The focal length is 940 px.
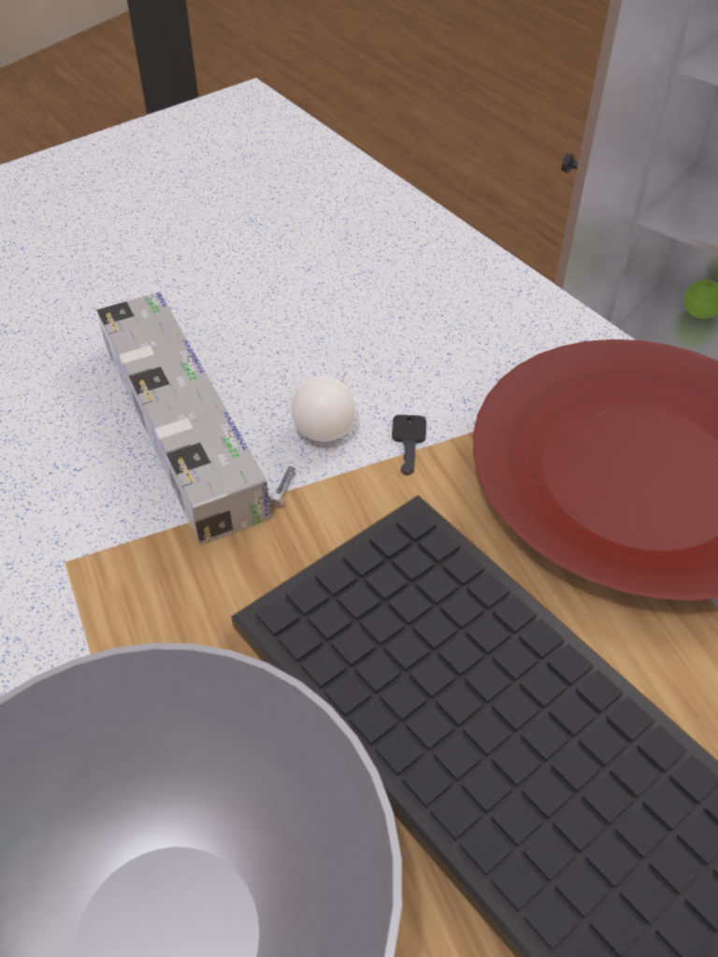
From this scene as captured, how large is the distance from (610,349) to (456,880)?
1.165 feet

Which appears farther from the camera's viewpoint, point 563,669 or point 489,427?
point 489,427

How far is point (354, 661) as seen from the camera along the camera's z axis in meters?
0.466

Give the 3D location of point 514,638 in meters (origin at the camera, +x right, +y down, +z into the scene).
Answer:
(0.079, 0.081, 0.478)

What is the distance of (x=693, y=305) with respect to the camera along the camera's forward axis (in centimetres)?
196.0

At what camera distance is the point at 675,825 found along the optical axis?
41.3cm

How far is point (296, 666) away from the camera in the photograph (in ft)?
1.532

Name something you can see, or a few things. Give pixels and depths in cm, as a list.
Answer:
- bolt (279, 495): 54.8 cm
- ball (323, 408): 55.8 cm

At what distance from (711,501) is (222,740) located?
31.5 cm

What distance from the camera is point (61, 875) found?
0.406 m

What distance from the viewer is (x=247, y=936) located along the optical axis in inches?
15.53

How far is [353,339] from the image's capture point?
2.135ft

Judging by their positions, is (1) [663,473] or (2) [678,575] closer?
(2) [678,575]

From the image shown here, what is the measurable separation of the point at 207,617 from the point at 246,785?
4.23 inches

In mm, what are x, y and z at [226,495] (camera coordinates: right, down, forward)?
(-72, 9, 513)

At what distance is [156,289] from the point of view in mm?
687

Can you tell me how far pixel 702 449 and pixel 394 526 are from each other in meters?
0.203

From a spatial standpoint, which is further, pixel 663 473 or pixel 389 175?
pixel 389 175
